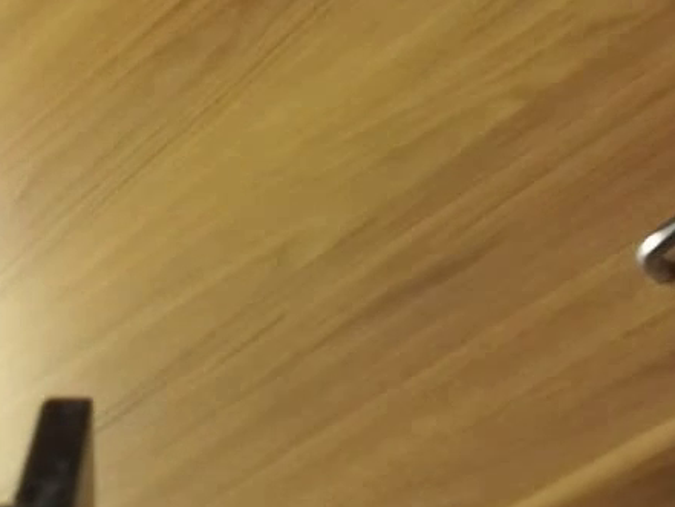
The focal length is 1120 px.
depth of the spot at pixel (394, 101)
Approximately 45.2 centimeters.
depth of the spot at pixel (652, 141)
Approximately 39.8 centimeters.
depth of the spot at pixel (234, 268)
Approximately 46.6 centimeters.
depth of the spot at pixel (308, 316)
Approximately 44.3 centimeters.
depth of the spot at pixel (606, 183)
Approximately 40.2 centimeters.
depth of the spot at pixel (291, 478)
Approximately 42.6 centimeters.
